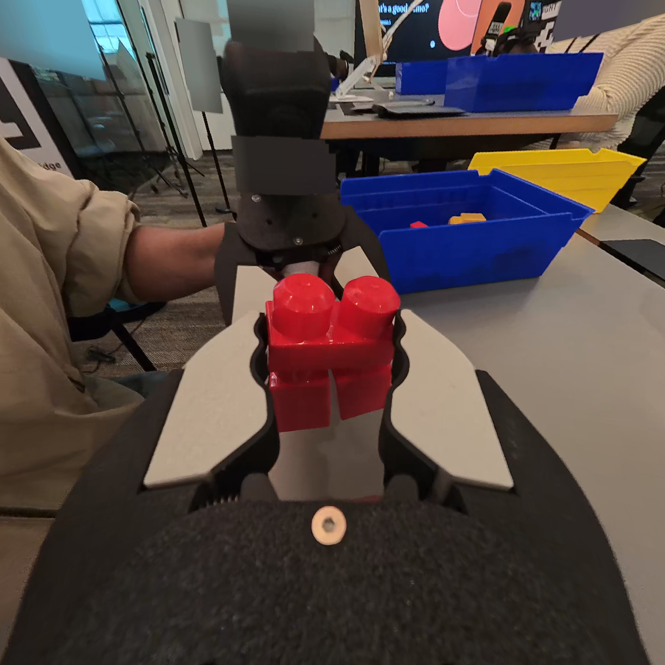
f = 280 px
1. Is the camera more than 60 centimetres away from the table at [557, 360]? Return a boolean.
false
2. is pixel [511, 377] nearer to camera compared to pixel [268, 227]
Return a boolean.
false
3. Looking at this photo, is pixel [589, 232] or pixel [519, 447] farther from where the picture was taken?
pixel [589, 232]
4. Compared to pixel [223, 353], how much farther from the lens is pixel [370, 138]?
56.2 centimetres
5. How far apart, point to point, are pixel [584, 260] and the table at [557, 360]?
27.2 centimetres
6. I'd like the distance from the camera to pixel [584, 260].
46.2 centimetres
